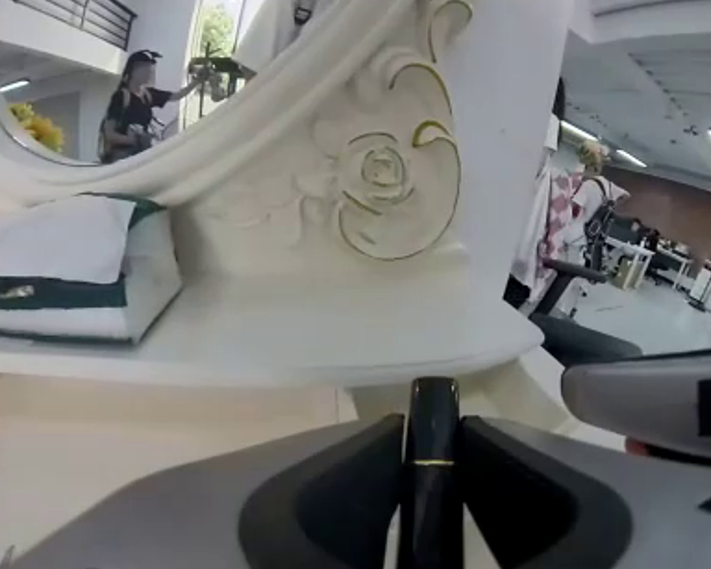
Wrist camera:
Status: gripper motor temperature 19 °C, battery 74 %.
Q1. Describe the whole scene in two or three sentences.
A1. A close wrist-level view shows gripper fingers in front of a white piece of furniture with carved, gold-edged scrollwork and a mirror. A folded white and dark green item sits on its shelf, and a person in dark clothes is reflected in the mirror. To the right is a bright indoor room with people, desks and ceiling lights.

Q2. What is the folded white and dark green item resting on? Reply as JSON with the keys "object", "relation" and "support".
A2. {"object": "folded white and dark green item", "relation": "on", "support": "white shelf of the ornate furniture"}

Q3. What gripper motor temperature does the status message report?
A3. 19 °C

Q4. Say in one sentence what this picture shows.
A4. A gripper holds a shiny black tube with a thin gold band in front of an ornate white piece of furniture with a mirror.

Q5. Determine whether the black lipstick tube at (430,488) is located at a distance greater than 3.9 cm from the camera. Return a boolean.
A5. true

